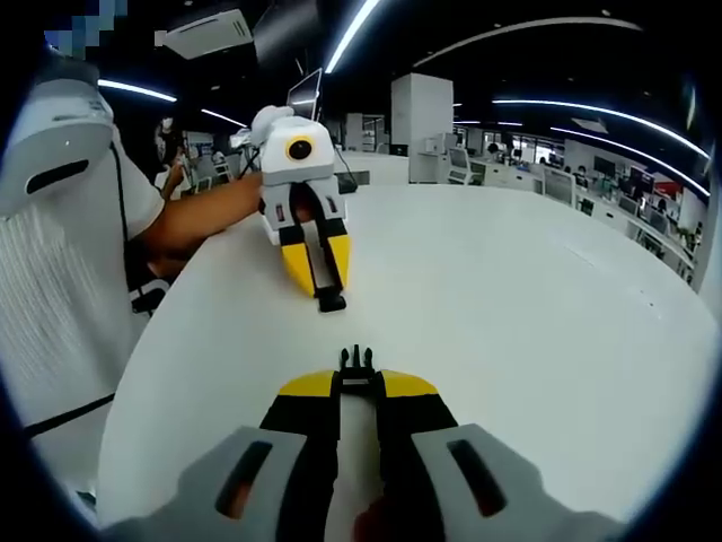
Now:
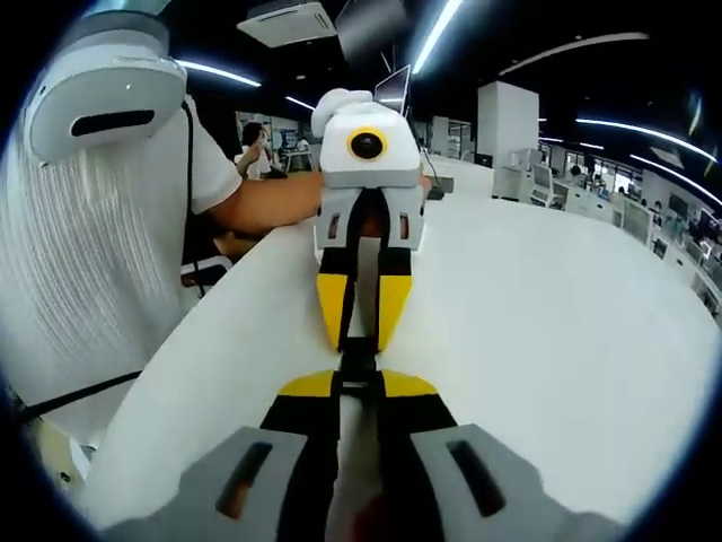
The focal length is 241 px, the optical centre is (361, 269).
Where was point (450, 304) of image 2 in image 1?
[370, 275]
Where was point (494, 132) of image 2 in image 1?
[408, 122]
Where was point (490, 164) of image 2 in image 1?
[405, 152]
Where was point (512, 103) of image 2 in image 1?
[426, 92]
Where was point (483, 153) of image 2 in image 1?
[398, 143]
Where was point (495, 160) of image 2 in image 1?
[410, 148]
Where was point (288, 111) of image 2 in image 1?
[203, 124]
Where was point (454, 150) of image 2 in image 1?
[368, 144]
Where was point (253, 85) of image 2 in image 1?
[169, 100]
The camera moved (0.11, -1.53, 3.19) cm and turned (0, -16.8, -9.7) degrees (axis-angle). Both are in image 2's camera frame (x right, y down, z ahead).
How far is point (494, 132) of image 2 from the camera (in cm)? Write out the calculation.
In image 1: (408, 122)
Lens distortion: too large to triangulate
Estimated depth ≈ 294.8 cm
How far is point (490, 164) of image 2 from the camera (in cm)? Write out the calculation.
In image 1: (405, 152)
Lens distortion: too large to triangulate
Estimated depth ≈ 320.8 cm
